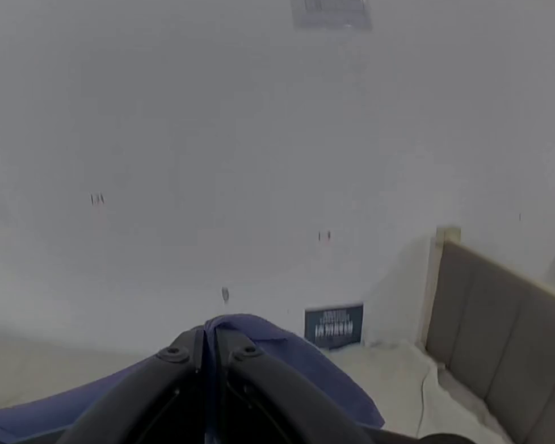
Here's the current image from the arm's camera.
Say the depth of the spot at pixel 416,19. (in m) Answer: 0.776 m
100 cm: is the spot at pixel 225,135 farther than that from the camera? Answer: no
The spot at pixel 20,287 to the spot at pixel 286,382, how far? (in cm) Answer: 109.2 cm
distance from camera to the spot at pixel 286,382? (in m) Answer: 0.076 m
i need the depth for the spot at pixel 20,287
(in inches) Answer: 31.1 in
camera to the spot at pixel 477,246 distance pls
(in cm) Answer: 94.1 cm
